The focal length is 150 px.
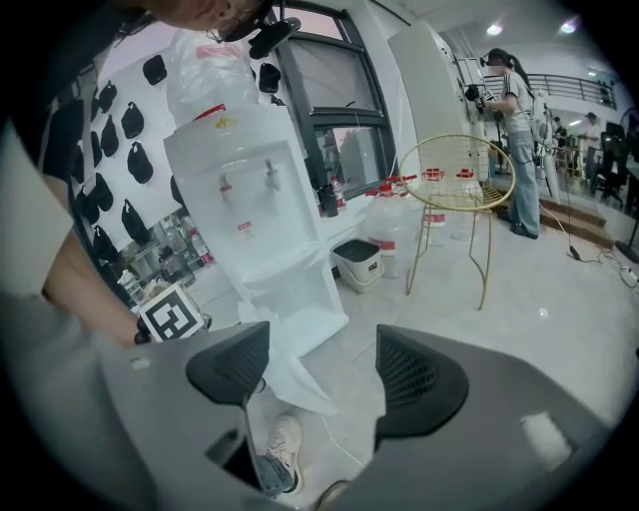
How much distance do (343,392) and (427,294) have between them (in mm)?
604

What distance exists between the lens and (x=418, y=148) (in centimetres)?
108.2

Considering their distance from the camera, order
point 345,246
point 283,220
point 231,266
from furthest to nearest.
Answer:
point 345,246 → point 283,220 → point 231,266

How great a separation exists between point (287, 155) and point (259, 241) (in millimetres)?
236

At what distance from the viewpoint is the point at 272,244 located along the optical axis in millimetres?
411

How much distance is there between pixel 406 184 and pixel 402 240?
41.5cm

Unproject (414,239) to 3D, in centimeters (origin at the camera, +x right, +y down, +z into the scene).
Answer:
(53.7, -7.9, 79.6)

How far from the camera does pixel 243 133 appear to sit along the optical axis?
263 mm

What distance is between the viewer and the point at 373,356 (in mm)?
518

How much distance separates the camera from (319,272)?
57.1 centimetres

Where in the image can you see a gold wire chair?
(455, 190)

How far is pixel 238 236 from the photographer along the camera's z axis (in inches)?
13.99

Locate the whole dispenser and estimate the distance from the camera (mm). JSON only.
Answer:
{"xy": [250, 210], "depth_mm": 354}

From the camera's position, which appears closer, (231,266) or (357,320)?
(231,266)

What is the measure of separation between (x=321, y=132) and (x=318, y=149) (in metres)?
0.233

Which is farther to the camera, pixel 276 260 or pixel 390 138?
pixel 390 138

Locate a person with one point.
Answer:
[514,90]

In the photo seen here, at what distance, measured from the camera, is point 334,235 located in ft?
2.931

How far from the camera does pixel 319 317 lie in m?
0.679

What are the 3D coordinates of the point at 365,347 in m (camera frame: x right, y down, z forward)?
(0.184, 0.401, 0.562)

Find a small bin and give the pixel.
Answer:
(357,262)
